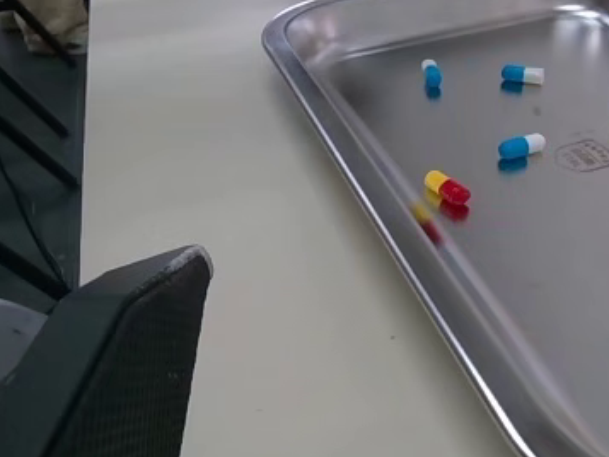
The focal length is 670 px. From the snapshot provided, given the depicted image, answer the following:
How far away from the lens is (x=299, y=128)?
11.75 inches

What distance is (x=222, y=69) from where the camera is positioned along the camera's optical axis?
35.8cm

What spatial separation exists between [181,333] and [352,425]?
0.308ft

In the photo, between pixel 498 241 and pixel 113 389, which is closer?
pixel 113 389

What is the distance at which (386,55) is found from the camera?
34.3cm

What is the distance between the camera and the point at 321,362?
191mm

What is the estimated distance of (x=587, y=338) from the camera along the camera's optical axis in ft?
0.591

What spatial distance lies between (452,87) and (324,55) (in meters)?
0.070

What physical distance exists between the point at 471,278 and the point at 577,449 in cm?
8.2

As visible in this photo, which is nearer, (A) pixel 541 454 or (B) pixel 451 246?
(A) pixel 541 454

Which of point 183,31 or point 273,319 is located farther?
point 183,31

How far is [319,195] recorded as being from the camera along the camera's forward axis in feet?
0.837

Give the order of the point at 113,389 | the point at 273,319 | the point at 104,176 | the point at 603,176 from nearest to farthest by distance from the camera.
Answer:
the point at 113,389 < the point at 273,319 < the point at 603,176 < the point at 104,176

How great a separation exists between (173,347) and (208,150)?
214mm

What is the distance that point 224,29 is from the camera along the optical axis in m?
0.401

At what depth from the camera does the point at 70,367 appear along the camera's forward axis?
0.067 metres

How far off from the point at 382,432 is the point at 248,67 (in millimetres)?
237

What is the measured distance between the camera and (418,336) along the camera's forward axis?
0.192 metres

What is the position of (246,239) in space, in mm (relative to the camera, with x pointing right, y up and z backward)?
(-20, -4, -241)

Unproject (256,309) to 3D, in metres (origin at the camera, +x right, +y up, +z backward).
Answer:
(-0.014, -0.025, -0.212)

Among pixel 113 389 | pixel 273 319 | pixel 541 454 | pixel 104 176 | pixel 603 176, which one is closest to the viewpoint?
pixel 113 389

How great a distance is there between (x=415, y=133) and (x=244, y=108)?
88 mm

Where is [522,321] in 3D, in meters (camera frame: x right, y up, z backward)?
(0.064, -0.027, -0.189)
